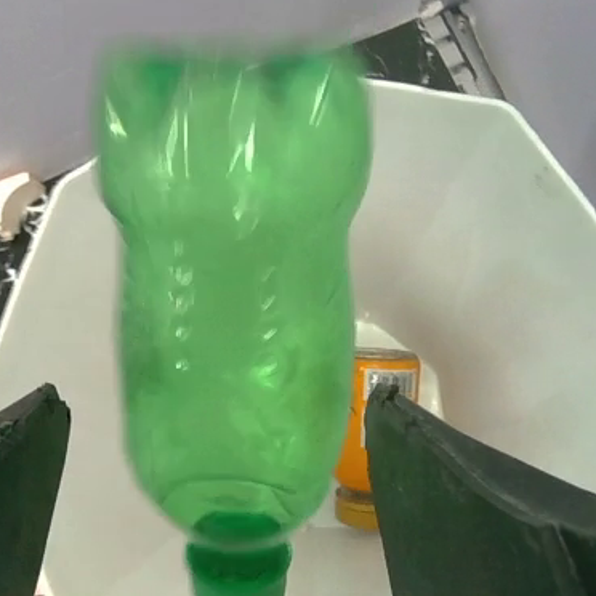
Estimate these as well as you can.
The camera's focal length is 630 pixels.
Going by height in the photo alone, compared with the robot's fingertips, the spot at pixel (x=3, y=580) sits lower.
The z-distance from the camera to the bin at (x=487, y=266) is 27.7 cm.
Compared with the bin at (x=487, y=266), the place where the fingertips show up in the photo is lower.
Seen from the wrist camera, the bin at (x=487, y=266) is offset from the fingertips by 12.0 cm to the right.
